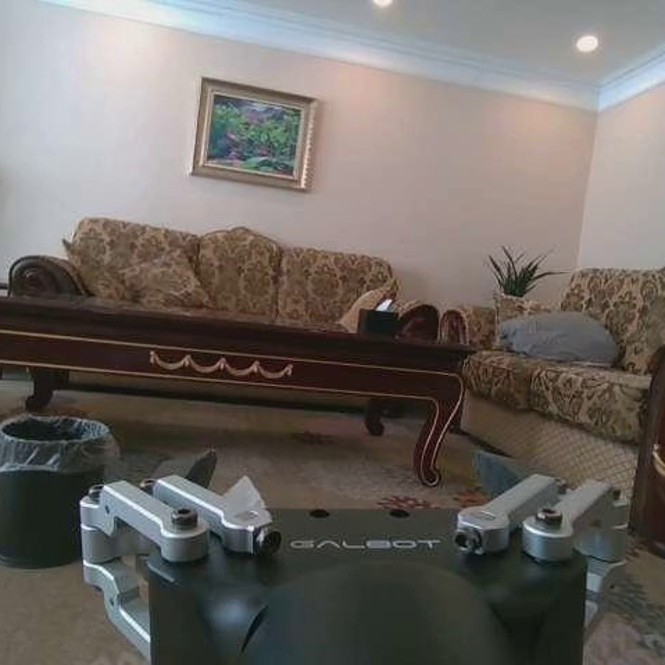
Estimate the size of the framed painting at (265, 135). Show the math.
Physical size ≈ 78.1 cm
Edge pixels: (198, 126), (312, 142)
Apparent size = √((312 - 198)² + (142 - 126)²) = 115 px
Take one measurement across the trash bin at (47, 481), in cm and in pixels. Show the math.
Physical size ≈ 33.3 cm
Edge pixels: (47, 417), (47, 567)
Apparent size = 567 - 417 = 150 px
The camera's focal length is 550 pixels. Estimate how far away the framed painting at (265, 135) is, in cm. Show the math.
Depth = focal length × physical size / apparent size = 550 × 78.1 / 115 = 373.5 cm
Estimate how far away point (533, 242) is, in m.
4.173
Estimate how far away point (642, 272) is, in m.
2.473
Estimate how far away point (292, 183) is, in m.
3.803
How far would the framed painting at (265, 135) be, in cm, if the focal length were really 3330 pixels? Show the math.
Depth = focal length × physical size / apparent size = 3330 × 78.1 / 115 = 2261.5 cm
